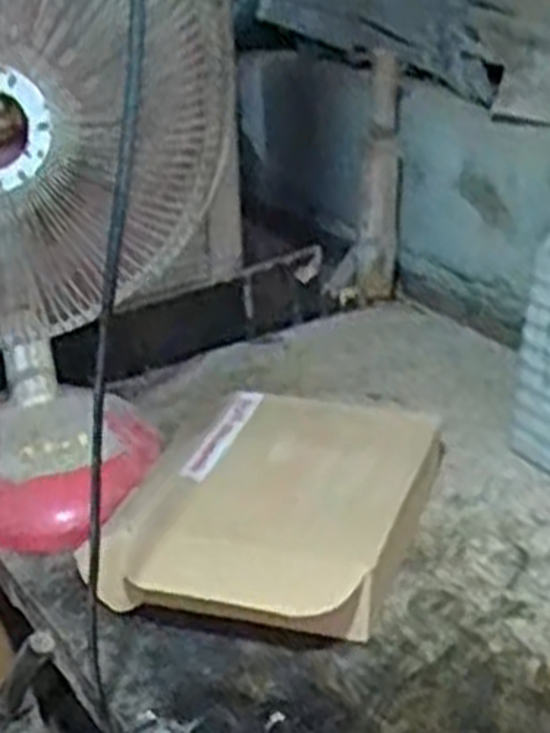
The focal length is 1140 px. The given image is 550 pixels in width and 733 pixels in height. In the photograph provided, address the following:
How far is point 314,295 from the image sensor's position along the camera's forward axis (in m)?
1.49

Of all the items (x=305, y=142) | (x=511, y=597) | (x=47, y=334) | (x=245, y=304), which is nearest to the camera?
(x=511, y=597)

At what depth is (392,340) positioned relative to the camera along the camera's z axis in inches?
55.75

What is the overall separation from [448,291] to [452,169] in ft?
0.50

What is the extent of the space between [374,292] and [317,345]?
0.405 ft

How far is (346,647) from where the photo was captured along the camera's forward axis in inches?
35.04

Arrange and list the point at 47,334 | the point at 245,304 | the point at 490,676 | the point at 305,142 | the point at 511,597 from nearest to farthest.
the point at 490,676 → the point at 511,597 → the point at 47,334 → the point at 245,304 → the point at 305,142

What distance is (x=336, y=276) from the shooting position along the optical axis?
1.51 m

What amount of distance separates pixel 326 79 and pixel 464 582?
39.52 inches

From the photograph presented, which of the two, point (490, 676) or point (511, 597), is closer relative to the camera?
point (490, 676)

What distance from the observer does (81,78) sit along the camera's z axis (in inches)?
33.91

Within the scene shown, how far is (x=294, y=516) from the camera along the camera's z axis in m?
0.93

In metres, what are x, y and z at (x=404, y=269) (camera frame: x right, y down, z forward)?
(0.169, -0.126, 1.582)

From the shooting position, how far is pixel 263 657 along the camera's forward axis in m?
0.88

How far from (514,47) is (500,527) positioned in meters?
0.59

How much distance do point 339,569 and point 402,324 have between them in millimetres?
644

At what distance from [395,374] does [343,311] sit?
175 millimetres

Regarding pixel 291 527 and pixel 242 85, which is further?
pixel 242 85

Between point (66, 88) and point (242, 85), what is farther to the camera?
point (242, 85)

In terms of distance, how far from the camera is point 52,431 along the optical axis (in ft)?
3.58

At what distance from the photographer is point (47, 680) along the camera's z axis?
59.80 inches

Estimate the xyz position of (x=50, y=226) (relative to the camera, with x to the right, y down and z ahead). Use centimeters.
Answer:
(-18.5, -11.4, 95.2)

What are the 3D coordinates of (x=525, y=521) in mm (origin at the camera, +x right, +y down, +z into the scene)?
(227, 142, 1051)
